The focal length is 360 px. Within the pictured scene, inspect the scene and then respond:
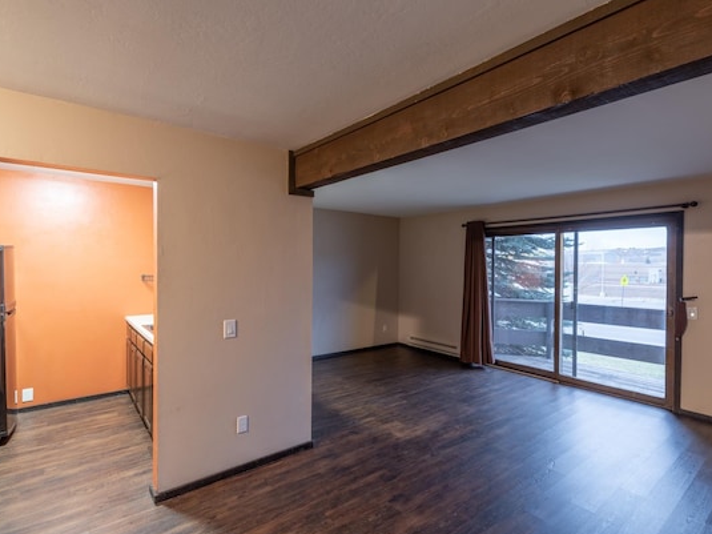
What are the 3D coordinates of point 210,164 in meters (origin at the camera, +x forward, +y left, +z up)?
(2.47, 0.98, 0.69)

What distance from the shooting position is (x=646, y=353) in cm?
399

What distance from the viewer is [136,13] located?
48.7 inches

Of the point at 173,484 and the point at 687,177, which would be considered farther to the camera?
the point at 687,177

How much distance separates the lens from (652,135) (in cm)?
236

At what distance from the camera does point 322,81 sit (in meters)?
1.71

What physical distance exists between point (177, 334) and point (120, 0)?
1.80m

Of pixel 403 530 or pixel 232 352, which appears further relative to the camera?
pixel 232 352

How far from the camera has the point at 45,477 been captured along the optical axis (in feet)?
8.44

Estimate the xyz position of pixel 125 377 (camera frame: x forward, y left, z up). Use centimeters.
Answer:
(412, 257, -123)

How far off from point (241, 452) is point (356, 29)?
272 centimetres

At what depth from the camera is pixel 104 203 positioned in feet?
13.1

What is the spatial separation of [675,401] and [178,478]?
4636 mm

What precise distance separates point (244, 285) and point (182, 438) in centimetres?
107

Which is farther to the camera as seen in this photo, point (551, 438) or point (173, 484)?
point (551, 438)

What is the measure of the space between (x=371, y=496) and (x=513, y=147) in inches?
102

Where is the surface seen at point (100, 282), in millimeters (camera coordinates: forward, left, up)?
(3984, 2761, -171)

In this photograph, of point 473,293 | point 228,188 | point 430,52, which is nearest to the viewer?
point 430,52

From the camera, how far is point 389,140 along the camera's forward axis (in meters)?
2.01

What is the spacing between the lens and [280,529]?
82.4 inches

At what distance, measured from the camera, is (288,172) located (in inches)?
110

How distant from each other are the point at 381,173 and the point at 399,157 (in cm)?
147

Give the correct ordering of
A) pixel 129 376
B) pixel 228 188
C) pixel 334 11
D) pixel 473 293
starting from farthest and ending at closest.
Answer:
pixel 473 293
pixel 129 376
pixel 228 188
pixel 334 11
